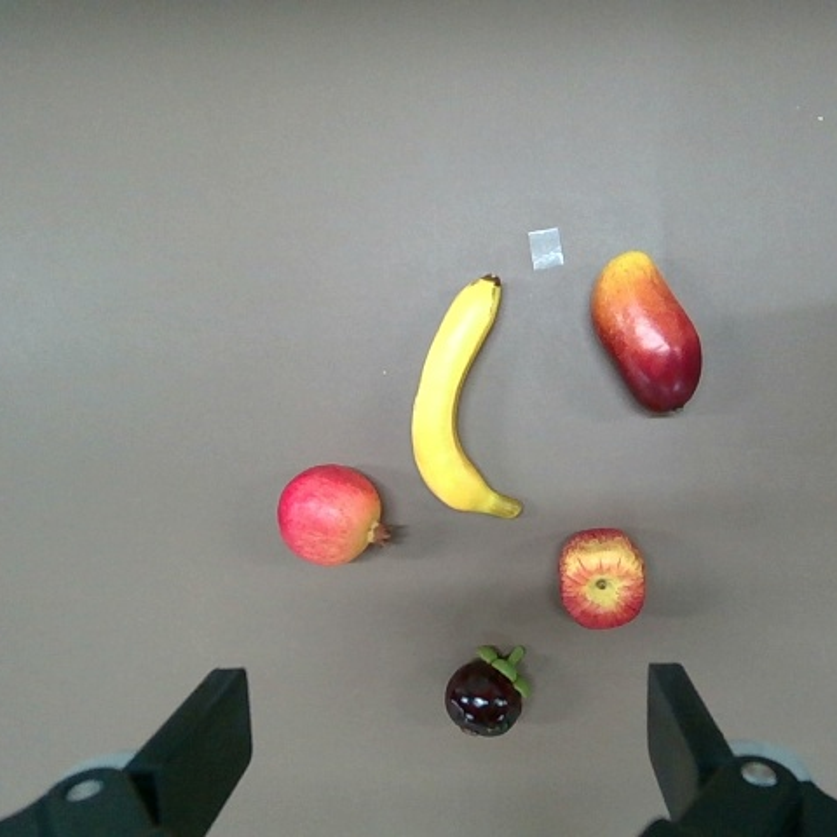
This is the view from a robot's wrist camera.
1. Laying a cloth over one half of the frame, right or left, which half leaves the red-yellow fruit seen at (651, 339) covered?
Right
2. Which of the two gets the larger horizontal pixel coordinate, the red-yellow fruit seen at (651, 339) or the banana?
The red-yellow fruit
